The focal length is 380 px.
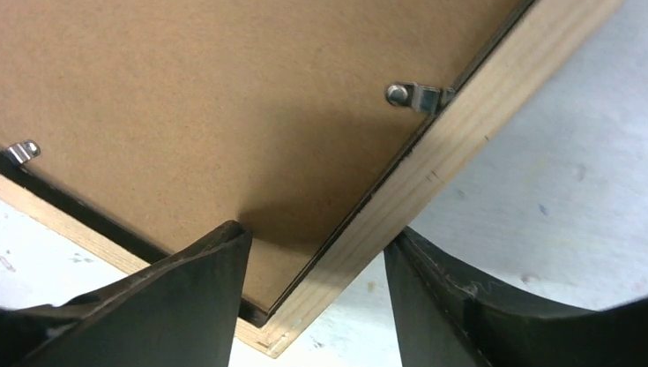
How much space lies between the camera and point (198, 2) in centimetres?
11.6

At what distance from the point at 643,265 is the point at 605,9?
96 mm

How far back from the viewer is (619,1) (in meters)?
0.09

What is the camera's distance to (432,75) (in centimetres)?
11.0

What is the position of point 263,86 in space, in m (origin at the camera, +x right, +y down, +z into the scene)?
(-0.020, -0.031, 0.124)

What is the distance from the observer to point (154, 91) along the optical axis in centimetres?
13.4

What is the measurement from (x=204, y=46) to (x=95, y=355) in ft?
0.32

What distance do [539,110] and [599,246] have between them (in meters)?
0.06

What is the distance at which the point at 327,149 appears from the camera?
13.0 centimetres

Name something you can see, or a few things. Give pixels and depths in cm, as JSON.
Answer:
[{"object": "board", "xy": [216, 77], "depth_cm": 12.6}]

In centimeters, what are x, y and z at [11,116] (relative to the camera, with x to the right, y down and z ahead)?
(-13.0, -2.8, 15.7)

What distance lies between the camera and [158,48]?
127mm

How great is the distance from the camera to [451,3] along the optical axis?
0.10m

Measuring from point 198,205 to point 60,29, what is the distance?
0.08 metres

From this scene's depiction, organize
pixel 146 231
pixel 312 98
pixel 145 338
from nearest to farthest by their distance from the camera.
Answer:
1. pixel 145 338
2. pixel 312 98
3. pixel 146 231

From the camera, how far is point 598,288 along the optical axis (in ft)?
0.47

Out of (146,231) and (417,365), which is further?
(146,231)

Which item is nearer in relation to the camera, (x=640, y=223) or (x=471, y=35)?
(x=471, y=35)
